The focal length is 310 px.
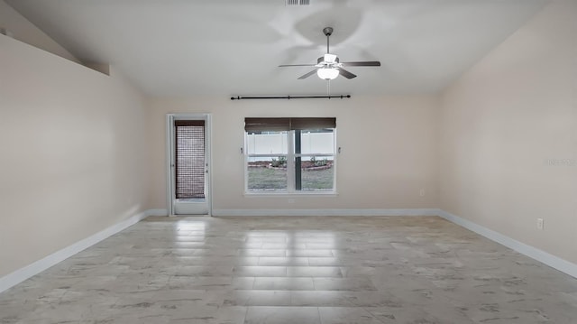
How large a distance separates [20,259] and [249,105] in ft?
13.8

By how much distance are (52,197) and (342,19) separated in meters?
4.16

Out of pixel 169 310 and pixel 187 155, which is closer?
pixel 169 310

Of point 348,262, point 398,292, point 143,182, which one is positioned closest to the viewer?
point 398,292

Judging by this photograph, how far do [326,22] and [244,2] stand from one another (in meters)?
1.07

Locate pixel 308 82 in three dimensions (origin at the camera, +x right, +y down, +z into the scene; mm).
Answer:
(376, -1469, 5648)

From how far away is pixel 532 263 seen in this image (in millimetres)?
3547

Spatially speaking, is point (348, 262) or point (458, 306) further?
point (348, 262)

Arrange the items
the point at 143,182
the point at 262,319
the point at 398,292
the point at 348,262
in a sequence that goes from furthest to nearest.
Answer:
1. the point at 143,182
2. the point at 348,262
3. the point at 398,292
4. the point at 262,319

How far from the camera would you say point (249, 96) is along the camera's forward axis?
6082 millimetres

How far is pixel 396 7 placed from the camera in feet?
12.0

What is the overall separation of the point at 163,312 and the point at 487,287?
117 inches

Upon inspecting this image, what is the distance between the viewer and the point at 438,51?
4617mm

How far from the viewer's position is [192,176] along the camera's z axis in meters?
6.29

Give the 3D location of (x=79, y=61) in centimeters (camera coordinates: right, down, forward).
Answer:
(-328, -157, 479)

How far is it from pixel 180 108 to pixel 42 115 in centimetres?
277

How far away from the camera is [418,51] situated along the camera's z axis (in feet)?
15.2

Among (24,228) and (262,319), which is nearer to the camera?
(262,319)

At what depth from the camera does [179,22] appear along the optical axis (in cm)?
394

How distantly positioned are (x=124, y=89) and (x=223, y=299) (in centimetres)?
427

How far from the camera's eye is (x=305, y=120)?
614 cm

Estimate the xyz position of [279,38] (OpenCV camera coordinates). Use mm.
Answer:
(-133, -1731, 4277)

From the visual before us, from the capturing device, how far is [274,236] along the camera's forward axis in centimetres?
466
